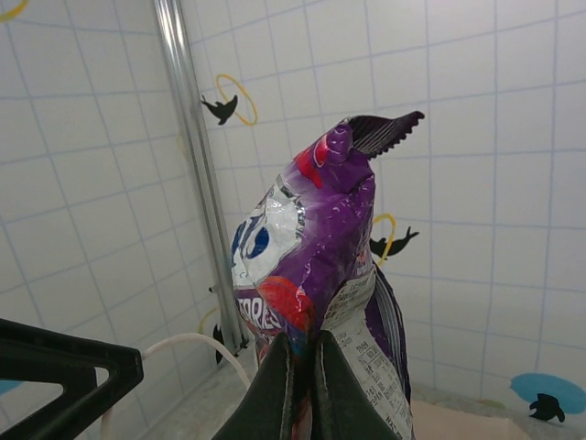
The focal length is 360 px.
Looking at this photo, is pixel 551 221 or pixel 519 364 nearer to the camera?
pixel 551 221

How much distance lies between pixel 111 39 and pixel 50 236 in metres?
0.308

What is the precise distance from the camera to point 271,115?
0.592 meters

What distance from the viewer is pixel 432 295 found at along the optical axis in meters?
0.548

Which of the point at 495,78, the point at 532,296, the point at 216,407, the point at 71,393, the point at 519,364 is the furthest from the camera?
the point at 216,407

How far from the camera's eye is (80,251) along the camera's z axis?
0.519 meters

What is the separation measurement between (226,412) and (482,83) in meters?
0.611

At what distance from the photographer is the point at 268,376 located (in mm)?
69

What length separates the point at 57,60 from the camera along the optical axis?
481 millimetres

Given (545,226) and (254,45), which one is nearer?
(545,226)

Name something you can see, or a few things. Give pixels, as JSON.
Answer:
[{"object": "purple snack packet", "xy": [316, 247]}]

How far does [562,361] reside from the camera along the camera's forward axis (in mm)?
479

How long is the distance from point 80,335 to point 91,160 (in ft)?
0.847

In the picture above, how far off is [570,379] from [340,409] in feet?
1.929

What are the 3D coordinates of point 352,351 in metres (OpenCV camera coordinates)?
(0.017, 0.039, 0.107)

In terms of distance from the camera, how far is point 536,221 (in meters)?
0.444

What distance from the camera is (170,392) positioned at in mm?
670

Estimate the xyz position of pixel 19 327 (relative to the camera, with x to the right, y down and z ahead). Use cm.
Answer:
(-10.0, 3.9, 12.8)
